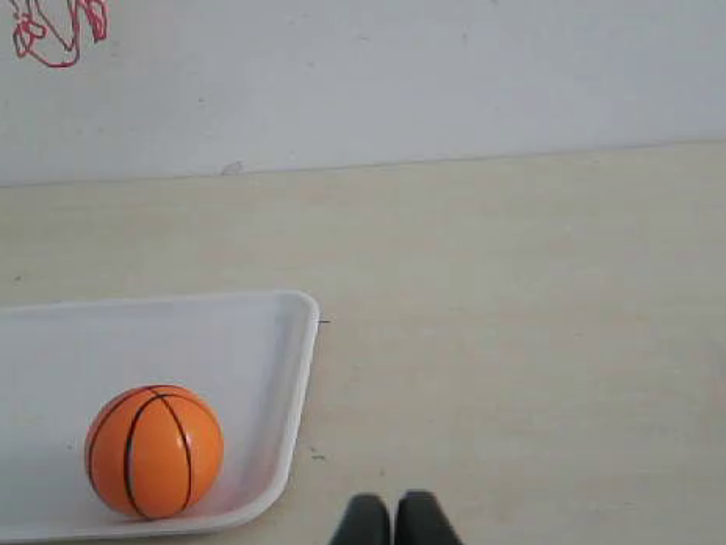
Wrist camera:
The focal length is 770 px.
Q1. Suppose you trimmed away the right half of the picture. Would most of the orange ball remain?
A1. yes

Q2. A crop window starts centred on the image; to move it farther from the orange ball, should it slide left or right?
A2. right

